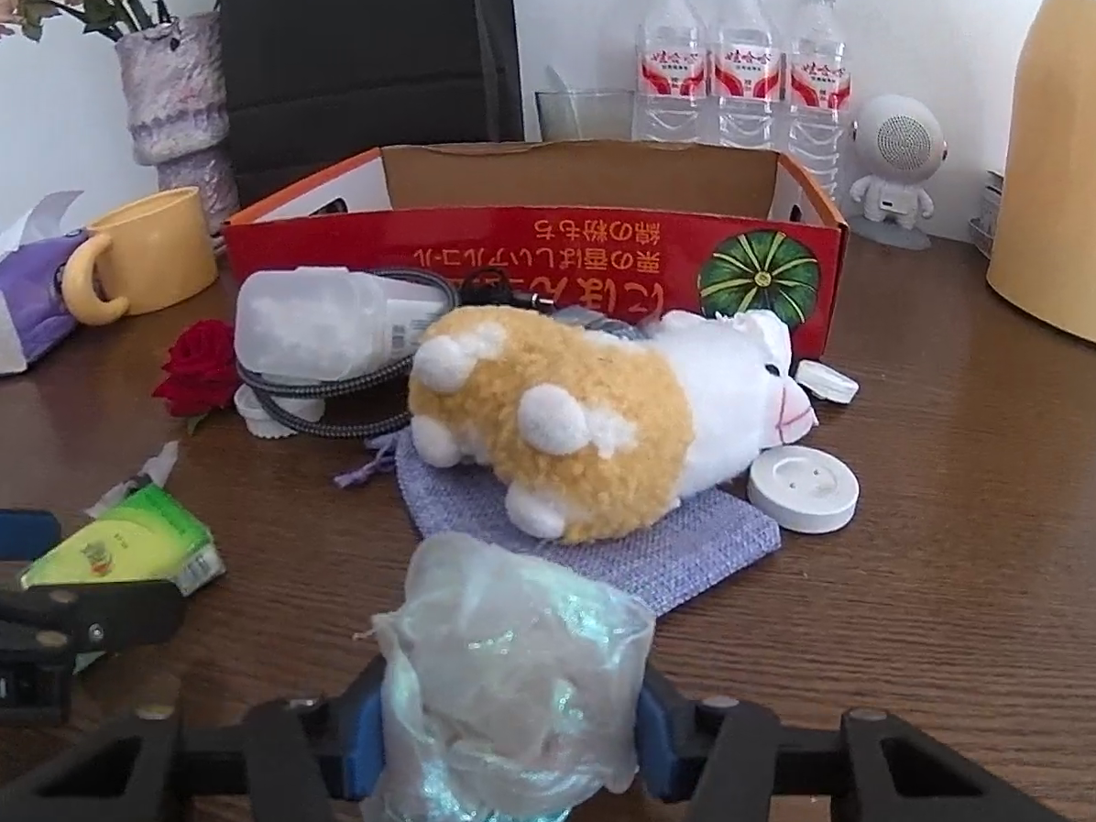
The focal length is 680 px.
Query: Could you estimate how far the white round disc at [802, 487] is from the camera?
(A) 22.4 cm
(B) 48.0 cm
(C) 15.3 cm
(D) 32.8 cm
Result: (A)
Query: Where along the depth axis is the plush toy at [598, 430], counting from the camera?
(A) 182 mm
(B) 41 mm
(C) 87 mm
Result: (A)
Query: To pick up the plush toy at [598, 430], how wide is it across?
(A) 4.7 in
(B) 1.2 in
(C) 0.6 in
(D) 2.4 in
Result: (D)
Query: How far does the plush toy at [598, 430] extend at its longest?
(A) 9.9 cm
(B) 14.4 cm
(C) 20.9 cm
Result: (B)
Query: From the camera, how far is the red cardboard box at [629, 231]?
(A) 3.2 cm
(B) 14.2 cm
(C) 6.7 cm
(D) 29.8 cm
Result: (D)
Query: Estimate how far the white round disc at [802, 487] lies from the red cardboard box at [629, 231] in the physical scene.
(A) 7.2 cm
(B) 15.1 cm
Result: (B)
